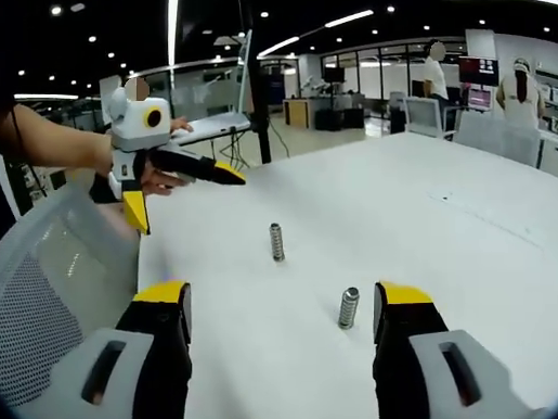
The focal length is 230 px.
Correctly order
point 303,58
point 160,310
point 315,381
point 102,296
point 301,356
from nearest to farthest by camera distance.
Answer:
1. point 160,310
2. point 315,381
3. point 301,356
4. point 102,296
5. point 303,58

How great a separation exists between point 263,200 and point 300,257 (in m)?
0.211

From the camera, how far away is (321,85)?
4971 millimetres

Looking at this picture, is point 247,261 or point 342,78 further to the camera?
point 342,78

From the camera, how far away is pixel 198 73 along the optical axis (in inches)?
188.26

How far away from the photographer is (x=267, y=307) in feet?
0.823

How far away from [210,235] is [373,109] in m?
5.959

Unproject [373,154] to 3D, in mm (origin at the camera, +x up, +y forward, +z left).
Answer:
(185, 739, -331)

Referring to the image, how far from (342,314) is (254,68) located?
719 mm

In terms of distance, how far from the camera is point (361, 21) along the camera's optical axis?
388.3 centimetres

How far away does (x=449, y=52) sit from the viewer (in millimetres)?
3409

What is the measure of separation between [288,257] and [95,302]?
276 millimetres

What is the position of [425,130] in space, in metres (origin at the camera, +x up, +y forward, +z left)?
(0.825, 2.061, -1.633)

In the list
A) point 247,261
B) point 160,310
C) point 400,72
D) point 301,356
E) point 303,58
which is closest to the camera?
point 160,310

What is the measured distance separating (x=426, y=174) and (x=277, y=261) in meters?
0.499

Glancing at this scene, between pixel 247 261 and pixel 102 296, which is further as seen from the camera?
pixel 247 261

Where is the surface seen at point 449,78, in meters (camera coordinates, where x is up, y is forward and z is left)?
(2.991, 3.707, -4.163)

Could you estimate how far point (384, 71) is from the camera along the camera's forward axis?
474.7cm

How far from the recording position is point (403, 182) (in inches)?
20.11

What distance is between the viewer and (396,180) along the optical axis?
525 mm

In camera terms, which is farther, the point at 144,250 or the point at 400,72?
the point at 400,72

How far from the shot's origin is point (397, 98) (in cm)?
423.3

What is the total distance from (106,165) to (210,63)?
234.53 inches
